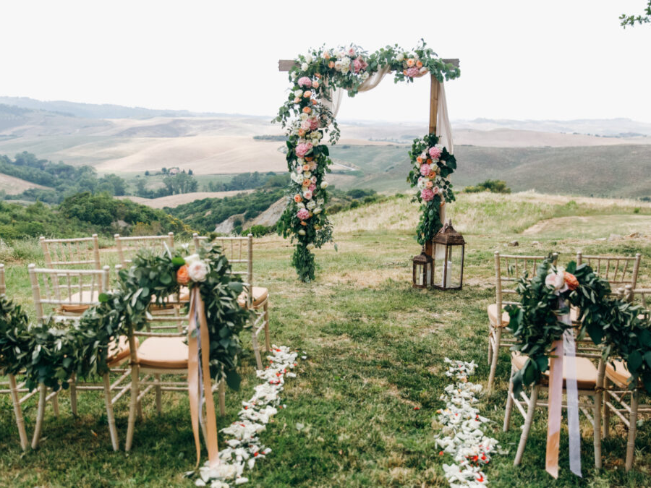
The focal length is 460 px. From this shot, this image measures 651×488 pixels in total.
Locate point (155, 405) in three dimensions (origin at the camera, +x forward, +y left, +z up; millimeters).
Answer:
(4074, 1463, -1390)

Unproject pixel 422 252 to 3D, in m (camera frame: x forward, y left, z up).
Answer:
(8.04, -1.70, -0.15)

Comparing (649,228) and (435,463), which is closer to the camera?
(435,463)

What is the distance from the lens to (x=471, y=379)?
14.7ft

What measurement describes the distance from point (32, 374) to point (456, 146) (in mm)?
70314

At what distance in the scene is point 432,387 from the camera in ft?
14.3

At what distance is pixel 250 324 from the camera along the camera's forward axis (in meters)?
3.48

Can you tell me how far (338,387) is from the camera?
437 centimetres

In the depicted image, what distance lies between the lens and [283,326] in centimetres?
611

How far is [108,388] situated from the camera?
3.38 meters

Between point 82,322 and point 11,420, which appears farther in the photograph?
point 11,420

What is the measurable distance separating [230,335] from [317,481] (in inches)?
43.9

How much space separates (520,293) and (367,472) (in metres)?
1.58

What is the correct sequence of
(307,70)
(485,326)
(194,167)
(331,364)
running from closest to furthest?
(331,364) → (485,326) → (307,70) → (194,167)

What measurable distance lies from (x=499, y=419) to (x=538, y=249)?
8700 mm

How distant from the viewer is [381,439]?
11.5ft

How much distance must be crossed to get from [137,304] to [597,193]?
49.6 meters

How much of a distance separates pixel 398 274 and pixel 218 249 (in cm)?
606

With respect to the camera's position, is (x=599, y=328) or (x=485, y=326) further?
(x=485, y=326)

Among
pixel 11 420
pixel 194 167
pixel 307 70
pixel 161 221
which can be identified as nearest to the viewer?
pixel 11 420

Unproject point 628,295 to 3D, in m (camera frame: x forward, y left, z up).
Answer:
(3.12, -2.11, -0.36)

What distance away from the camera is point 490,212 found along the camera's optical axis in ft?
62.6

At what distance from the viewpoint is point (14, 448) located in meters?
3.40
